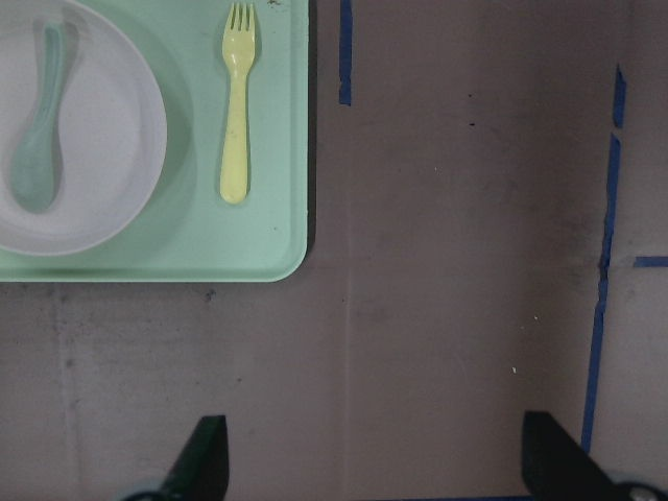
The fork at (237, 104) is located 0.303m from the end effector's fingertips.
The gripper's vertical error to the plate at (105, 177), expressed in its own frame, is 0.096m up.
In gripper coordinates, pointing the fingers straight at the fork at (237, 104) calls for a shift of 0.093m left and 0.154m up.
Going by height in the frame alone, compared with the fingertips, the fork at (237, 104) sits higher.
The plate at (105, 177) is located 0.333m from the end effector's fingertips.
